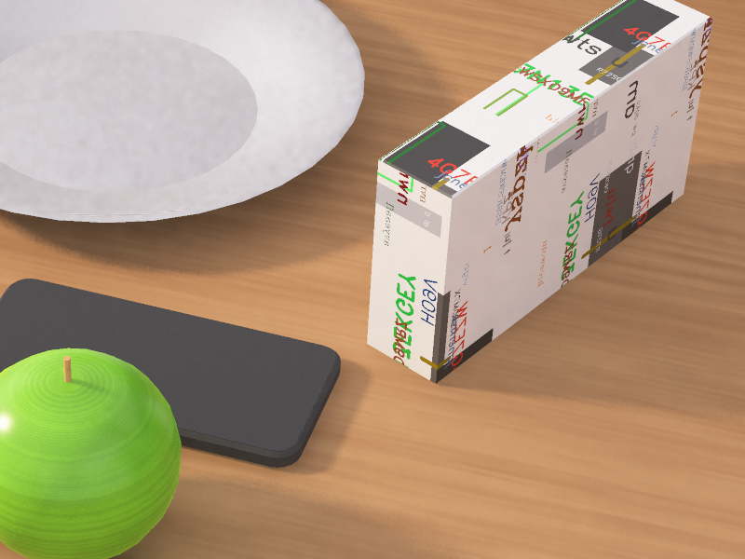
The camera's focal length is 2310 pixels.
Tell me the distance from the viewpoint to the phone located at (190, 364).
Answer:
91.8 cm.
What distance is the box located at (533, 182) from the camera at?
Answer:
91.6 cm.
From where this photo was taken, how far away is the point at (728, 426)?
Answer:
91.8 cm.
